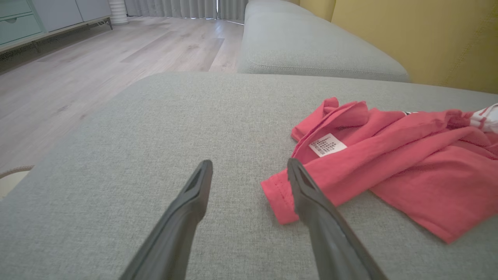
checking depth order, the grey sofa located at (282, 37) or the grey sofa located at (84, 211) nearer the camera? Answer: the grey sofa located at (84, 211)
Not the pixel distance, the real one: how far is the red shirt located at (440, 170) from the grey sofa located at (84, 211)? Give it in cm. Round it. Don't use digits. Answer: thirty-one centimetres
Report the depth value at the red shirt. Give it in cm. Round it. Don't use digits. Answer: fifteen centimetres
